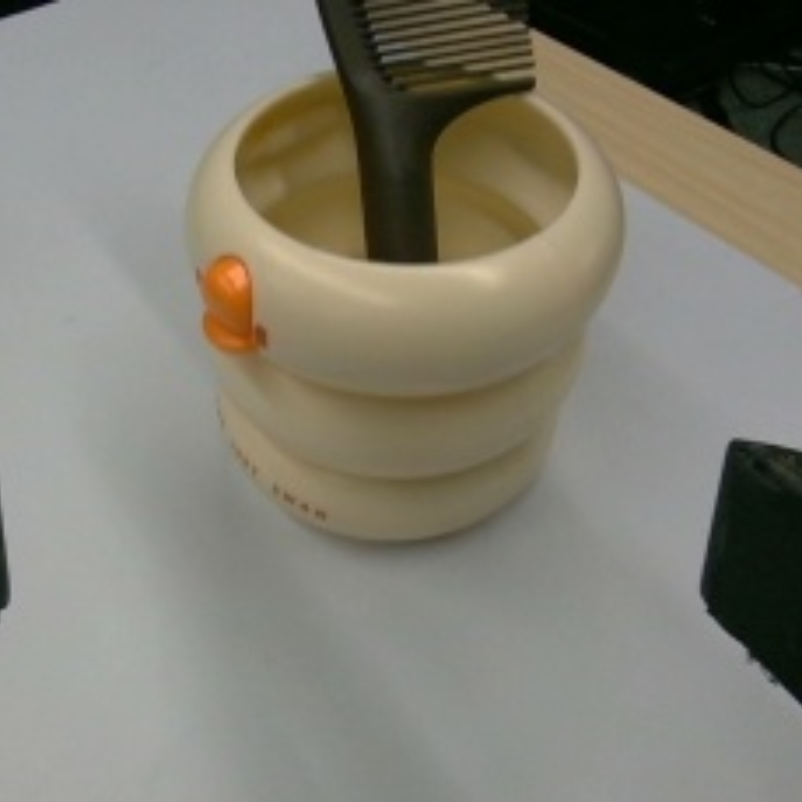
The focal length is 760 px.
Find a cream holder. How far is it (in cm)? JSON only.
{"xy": [401, 365], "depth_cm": 15.8}
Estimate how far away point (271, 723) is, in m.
0.194
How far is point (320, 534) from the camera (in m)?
0.226
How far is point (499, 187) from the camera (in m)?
0.203
